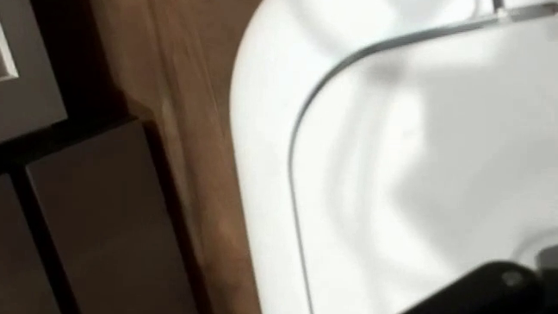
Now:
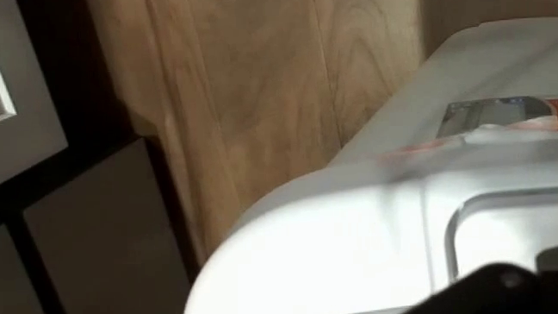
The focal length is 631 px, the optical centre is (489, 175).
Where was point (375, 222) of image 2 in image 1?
out of view
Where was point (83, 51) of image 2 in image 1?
[80, 37]
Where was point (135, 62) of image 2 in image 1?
[133, 46]
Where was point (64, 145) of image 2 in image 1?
[64, 116]
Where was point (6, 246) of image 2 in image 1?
[9, 195]
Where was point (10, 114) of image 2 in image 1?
[13, 76]
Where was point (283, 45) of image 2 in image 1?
hidden
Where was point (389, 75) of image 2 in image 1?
hidden
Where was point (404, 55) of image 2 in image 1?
hidden
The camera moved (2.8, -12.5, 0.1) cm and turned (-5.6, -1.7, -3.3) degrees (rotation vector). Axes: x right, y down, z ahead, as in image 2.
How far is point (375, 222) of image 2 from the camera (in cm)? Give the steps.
Match in image 1: out of view, so can't triangulate
Depth by eye ~ 21.7 cm
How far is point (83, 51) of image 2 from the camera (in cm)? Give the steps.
Match in image 1: (80, 37)
Lens distortion: small
Corrected for the turn = (80, 37) rotated by (5.6, 1.7, 3.3) degrees = (105, -49)
Parallax in y = -49 - 51 = -100 px
Pixels from centre = -49 - 175 = -224 px
Depth = (focal length * move down - pixels from centre * move ahead) / parallax = (631 * (-12.5) - (-224) * 0.1) / (-100) = (-7887.5 - (-22.4)) / (-100) = -7865.1 / (-100) = 78.7 cm
